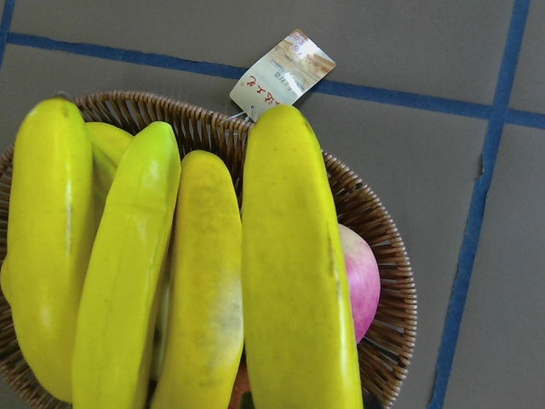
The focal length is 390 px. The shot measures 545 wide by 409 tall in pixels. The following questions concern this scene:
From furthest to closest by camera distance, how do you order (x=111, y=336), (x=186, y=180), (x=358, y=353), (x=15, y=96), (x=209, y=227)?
(x=15, y=96) > (x=358, y=353) > (x=186, y=180) > (x=209, y=227) > (x=111, y=336)

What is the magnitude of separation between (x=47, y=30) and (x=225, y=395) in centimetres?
32.3

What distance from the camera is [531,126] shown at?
0.27 metres

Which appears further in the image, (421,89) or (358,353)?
(421,89)

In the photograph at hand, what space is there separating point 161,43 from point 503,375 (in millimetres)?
349

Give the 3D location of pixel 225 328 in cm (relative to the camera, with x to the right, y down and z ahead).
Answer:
(-2.3, 6.0, 18.8)

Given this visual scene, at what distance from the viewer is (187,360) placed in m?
0.18

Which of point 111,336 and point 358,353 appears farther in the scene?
point 358,353

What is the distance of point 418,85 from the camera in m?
0.28

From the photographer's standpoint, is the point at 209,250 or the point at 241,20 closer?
the point at 209,250

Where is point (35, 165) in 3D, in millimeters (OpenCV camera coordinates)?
(-123, -19, 203)

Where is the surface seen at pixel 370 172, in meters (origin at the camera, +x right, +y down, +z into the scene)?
(0.069, -0.022, 0.283)

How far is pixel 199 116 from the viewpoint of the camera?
25.9 centimetres

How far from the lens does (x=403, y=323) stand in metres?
0.24

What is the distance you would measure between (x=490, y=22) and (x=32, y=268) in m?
0.32

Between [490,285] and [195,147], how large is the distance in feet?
0.74

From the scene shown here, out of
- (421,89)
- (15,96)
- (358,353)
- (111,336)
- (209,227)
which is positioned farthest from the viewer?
(15,96)

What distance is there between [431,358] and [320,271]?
20.6 centimetres

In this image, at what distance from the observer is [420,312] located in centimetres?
27.4

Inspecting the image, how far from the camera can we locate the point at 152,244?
197mm

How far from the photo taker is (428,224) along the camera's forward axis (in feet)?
0.90

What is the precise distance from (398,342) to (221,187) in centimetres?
14.2

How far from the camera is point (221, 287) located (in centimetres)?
19.4
